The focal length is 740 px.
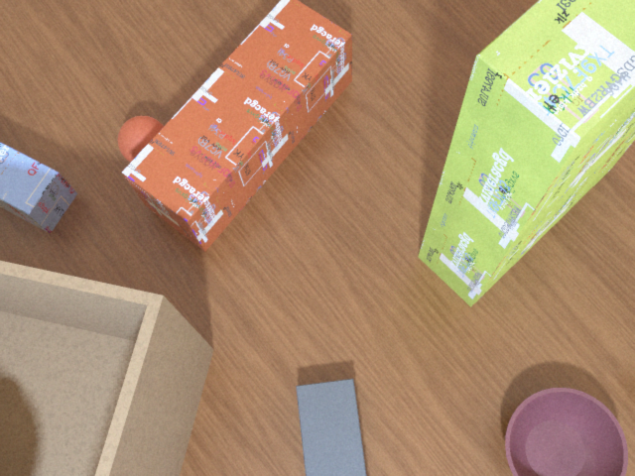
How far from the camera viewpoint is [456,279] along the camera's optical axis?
57.0cm

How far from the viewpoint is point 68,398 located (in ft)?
1.900

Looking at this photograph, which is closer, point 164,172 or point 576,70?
point 576,70

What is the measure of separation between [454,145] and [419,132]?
241 millimetres

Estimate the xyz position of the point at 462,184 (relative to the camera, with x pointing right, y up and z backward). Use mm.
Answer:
(87, 32, -438)

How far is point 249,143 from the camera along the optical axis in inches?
22.37

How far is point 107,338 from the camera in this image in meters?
0.594

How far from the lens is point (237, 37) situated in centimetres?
68.7

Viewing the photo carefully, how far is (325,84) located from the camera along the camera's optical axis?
0.617 metres

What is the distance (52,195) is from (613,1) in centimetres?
45.0

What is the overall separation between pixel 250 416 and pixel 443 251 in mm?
196

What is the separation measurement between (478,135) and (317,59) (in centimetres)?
24.5

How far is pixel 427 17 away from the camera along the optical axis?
2.249ft

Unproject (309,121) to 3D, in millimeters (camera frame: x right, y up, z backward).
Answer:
(-7, 101, -636)

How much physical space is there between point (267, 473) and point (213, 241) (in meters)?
0.193

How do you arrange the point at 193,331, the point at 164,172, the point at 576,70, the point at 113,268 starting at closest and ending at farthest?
the point at 576,70, the point at 193,331, the point at 164,172, the point at 113,268

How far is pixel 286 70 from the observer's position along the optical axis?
58.8 centimetres

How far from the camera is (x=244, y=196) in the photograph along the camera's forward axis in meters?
0.616

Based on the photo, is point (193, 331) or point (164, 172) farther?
point (164, 172)

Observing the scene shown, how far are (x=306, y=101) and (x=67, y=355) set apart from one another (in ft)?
0.923

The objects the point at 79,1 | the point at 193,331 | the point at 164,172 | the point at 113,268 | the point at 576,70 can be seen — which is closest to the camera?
the point at 576,70

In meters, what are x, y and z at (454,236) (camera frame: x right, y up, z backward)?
(0.095, 0.001, -0.509)

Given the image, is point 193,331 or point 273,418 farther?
point 273,418
